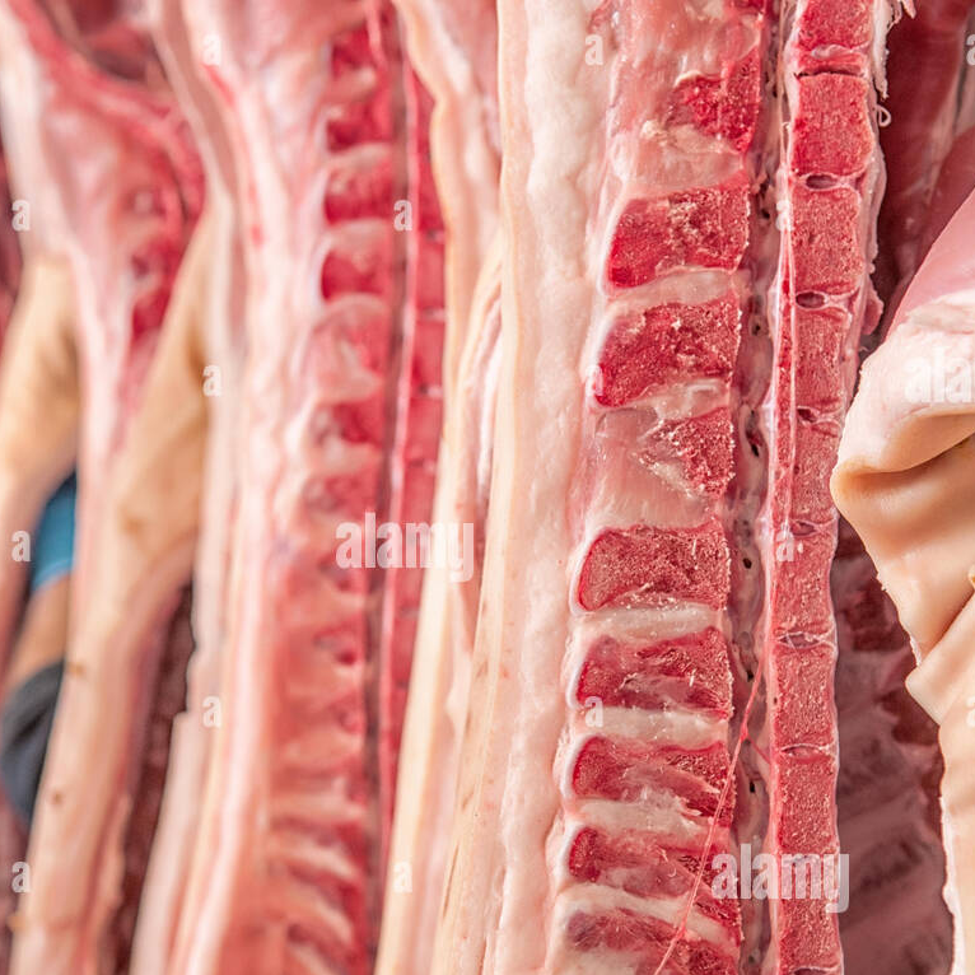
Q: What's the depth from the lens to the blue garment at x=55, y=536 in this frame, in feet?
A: 14.1 ft.
